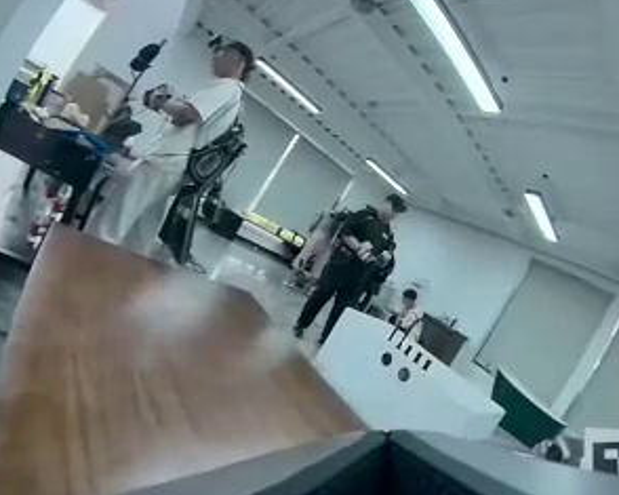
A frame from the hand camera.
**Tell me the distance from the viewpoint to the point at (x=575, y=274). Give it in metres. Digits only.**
3.393

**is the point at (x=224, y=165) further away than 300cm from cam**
No

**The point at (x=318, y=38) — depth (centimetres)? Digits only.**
335.9

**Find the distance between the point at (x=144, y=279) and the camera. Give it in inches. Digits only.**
28.1

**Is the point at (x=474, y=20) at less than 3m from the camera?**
Yes

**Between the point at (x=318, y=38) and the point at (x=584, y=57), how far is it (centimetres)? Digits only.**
278.9

